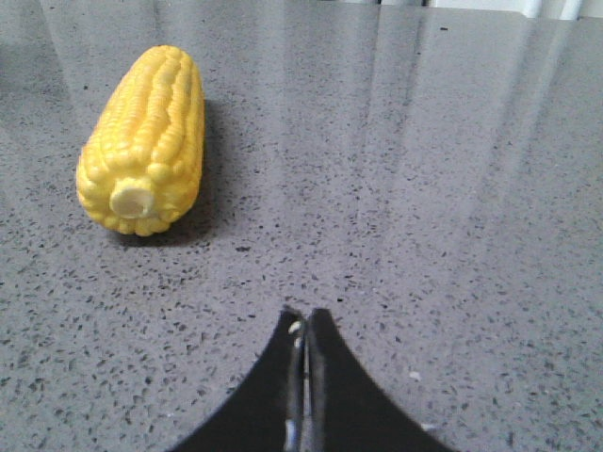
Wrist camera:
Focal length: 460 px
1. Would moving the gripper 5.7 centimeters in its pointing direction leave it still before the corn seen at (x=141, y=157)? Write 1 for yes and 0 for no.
1
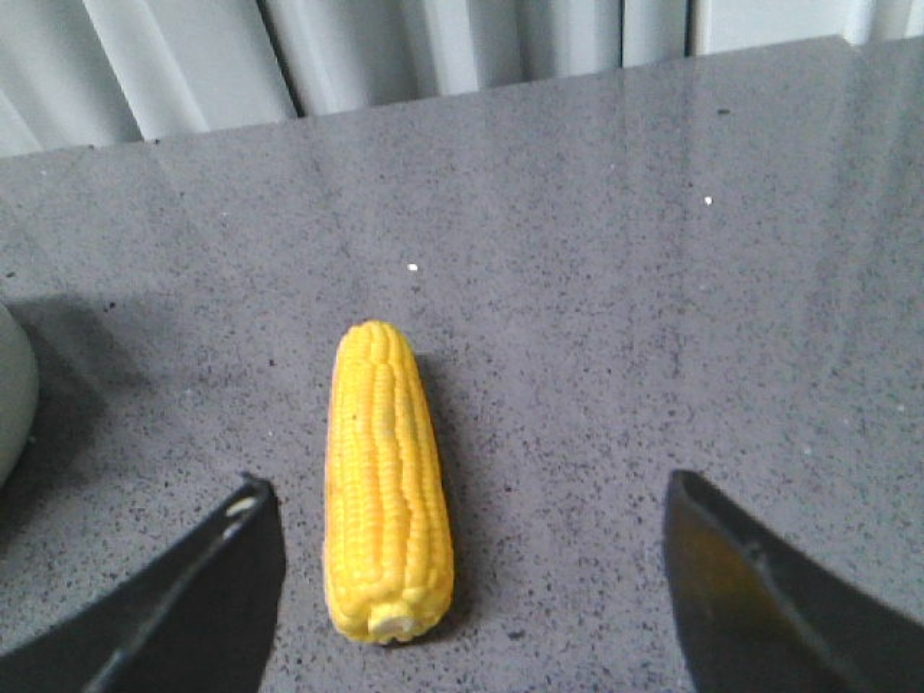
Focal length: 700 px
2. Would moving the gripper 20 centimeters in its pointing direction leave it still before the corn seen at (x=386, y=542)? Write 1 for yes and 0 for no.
0
